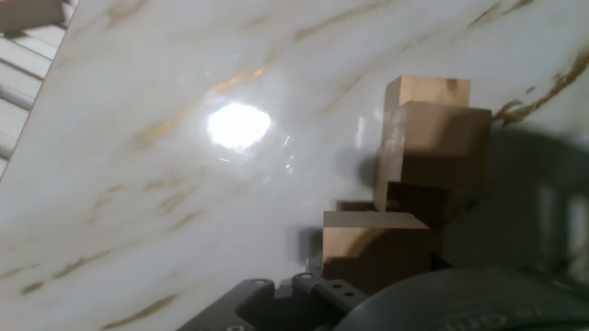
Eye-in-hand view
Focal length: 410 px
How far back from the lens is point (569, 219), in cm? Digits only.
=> 34.9
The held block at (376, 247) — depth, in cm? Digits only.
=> 17.2
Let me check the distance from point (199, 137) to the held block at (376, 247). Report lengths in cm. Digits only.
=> 21.1
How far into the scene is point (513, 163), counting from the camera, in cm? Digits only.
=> 34.5
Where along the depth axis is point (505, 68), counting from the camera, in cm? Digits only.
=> 34.0
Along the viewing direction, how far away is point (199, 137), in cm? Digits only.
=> 34.0
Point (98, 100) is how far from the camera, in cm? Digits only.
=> 33.8
